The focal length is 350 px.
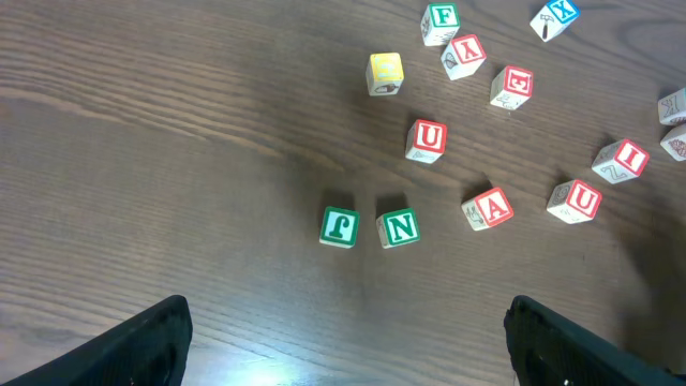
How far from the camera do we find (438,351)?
31.7cm

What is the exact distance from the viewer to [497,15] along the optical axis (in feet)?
1.350

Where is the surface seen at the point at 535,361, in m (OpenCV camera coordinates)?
(0.043, 0.038, 0.078)

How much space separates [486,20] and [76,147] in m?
0.459

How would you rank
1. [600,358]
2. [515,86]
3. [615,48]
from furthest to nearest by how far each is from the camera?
[615,48], [515,86], [600,358]

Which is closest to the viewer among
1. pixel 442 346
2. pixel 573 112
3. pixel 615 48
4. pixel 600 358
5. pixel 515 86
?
pixel 600 358

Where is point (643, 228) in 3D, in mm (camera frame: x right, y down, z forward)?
(316, 37, 365)

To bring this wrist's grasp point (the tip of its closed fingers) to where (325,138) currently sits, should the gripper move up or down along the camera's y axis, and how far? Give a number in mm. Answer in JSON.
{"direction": "up", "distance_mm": 90}

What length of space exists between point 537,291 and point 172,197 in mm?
363

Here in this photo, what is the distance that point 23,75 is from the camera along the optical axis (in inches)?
13.40

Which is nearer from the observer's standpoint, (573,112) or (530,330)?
(530,330)

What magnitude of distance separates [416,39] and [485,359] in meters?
0.340

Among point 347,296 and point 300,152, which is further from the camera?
point 300,152

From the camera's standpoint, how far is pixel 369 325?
31.7cm

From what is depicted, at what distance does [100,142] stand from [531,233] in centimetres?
43.4

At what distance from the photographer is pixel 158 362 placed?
83 mm

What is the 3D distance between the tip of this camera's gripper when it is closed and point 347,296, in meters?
0.234

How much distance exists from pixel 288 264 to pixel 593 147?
13.85 inches

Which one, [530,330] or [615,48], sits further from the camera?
[615,48]

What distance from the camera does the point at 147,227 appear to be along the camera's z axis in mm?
318

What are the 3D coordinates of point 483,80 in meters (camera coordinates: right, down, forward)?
(0.156, -0.127, 0.389)

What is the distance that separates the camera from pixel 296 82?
1.203 feet

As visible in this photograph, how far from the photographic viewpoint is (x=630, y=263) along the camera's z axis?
0.354 metres

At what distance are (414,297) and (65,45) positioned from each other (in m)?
0.430

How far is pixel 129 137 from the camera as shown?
336mm

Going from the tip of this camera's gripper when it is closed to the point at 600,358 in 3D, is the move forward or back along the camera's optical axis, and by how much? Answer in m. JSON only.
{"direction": "back", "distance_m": 0.032}

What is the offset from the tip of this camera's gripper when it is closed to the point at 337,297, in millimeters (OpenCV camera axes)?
(-6, 61, 224)
